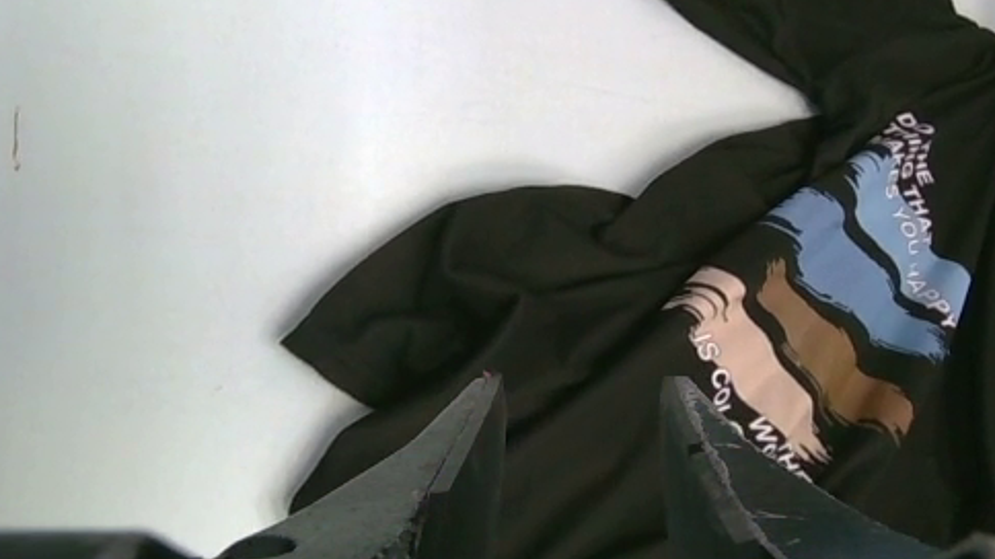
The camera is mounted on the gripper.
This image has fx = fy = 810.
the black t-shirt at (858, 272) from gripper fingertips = 0.385 meters
